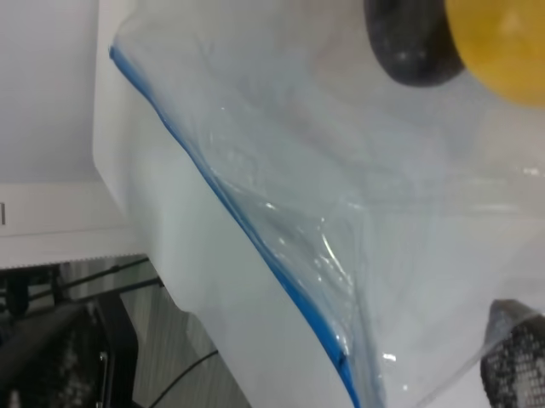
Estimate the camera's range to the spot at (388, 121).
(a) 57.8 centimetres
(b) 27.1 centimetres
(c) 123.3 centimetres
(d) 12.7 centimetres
b
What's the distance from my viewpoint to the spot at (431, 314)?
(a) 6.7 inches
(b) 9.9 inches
b
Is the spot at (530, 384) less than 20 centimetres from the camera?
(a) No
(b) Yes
b
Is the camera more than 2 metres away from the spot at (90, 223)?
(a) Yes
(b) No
b
